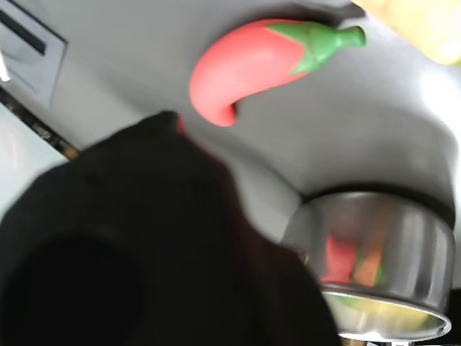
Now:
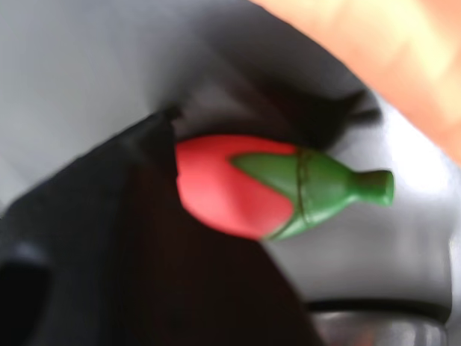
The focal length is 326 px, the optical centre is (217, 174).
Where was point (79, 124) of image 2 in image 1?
[172, 29]
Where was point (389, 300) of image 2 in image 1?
[400, 186]
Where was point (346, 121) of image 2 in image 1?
[343, 21]
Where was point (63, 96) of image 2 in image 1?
[161, 10]
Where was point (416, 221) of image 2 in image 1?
[404, 100]
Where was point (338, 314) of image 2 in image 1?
[359, 192]
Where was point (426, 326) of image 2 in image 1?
[432, 216]
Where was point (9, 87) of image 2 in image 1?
[112, 7]
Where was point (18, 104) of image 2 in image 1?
[119, 19]
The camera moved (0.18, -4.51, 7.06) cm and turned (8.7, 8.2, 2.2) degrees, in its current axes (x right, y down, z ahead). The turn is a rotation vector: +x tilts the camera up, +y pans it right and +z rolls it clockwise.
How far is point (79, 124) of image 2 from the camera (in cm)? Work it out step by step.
Same point in image 1: (172, 29)
Lens distortion: too large to triangulate
Depth by eye ~ 14.7 cm
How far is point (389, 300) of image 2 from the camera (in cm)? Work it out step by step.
Same point in image 1: (400, 186)
Lens distortion: too large to triangulate
Depth by eye ~ 18.1 cm
